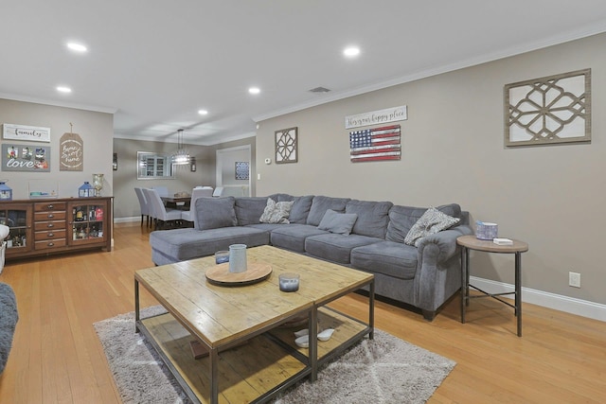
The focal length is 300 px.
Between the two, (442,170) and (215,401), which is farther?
(442,170)

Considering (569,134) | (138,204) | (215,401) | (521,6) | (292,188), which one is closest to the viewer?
(215,401)

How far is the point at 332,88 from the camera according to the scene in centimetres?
405

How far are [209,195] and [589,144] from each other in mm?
6113

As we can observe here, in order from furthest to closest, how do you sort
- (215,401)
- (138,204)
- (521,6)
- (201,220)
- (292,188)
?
(138,204)
(292,188)
(201,220)
(521,6)
(215,401)

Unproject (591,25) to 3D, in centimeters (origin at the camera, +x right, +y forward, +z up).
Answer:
(225, 238, 138)

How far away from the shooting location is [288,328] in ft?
6.70

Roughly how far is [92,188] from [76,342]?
3.42 meters

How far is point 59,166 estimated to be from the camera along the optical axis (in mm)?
4637

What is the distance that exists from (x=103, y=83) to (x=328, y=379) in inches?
163

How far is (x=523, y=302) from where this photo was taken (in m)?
2.84

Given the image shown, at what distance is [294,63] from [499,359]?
306cm

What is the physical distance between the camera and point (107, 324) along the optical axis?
233 cm

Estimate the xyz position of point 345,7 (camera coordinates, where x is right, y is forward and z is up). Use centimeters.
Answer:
(30, 217, 139)

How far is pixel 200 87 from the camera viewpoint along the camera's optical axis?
13.1 feet

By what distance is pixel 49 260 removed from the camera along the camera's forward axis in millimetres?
4227

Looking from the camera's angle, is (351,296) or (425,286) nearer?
(425,286)

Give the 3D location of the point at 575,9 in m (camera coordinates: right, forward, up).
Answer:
(1.96, 2.19, 1.38)

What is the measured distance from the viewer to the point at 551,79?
261 cm

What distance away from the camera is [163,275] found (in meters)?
2.05

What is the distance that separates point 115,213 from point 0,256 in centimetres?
459

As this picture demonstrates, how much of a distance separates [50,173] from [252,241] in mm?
3393

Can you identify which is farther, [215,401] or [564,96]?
[564,96]
